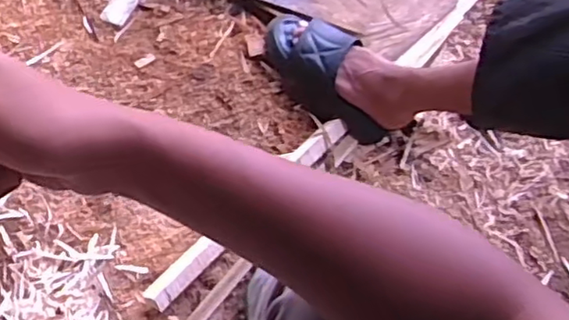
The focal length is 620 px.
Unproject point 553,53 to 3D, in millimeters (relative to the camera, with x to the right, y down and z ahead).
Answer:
(311, -123, 771)

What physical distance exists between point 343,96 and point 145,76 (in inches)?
12.89

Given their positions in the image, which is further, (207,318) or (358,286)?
(207,318)

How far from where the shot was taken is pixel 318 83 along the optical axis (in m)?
1.02

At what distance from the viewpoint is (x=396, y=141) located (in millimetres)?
1085

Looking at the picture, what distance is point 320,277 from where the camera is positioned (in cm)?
34.9

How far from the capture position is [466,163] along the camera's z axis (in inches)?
42.82

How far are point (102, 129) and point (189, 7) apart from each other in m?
0.85

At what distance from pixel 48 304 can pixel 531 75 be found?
2.230 feet

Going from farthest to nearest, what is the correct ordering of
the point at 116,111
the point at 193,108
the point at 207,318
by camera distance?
the point at 193,108
the point at 207,318
the point at 116,111

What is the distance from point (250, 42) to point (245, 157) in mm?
778

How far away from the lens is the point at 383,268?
34.0cm

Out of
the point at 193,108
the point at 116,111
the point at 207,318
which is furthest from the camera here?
the point at 193,108

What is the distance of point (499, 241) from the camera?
39.99 inches

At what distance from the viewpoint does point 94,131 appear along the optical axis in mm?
313

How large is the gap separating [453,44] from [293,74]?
408mm

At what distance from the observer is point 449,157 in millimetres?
1083

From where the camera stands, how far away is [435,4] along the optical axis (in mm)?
1286

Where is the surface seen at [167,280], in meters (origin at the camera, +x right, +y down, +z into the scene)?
(-0.159, 0.162, 0.820)

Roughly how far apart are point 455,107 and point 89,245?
554 millimetres

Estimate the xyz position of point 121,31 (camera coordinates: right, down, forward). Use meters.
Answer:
(-0.289, -0.225, 1.080)

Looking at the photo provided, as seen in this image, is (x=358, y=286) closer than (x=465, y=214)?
Yes
